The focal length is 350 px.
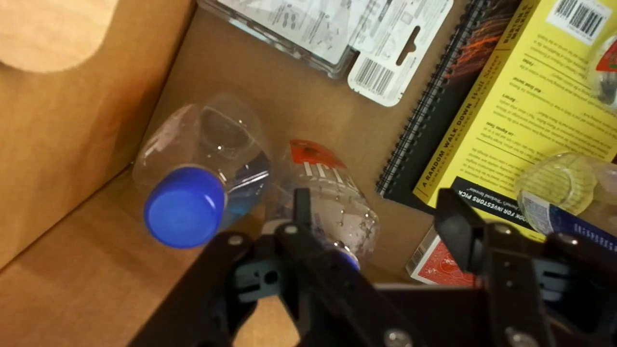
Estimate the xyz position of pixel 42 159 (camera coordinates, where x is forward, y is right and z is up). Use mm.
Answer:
(150, -114, 6)

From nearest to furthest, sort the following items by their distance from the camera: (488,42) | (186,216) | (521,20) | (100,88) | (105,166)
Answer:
(186,216)
(100,88)
(105,166)
(521,20)
(488,42)

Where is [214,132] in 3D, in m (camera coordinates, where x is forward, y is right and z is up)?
(0.175, -0.048, 0.021)

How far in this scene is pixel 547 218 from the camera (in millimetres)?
272

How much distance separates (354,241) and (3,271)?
0.543 ft

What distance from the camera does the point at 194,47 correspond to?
11.20 inches

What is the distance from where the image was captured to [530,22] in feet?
0.883

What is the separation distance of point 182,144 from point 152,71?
0.355 feet

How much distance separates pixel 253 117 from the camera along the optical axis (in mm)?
308

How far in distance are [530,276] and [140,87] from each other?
9.56 inches

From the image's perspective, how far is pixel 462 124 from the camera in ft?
0.994

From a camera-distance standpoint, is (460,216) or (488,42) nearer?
(460,216)

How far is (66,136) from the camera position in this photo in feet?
0.534

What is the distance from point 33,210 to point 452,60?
306 millimetres

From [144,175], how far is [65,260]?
5.9 centimetres

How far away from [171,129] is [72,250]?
8.5 cm

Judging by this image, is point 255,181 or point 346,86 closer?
point 255,181

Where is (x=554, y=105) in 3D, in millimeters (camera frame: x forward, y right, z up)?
(291, 200, 57)

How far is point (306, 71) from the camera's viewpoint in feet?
0.983

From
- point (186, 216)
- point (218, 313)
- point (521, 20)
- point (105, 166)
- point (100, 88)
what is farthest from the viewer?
point (521, 20)

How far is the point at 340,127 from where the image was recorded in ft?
1.046

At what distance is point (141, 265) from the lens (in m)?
0.205
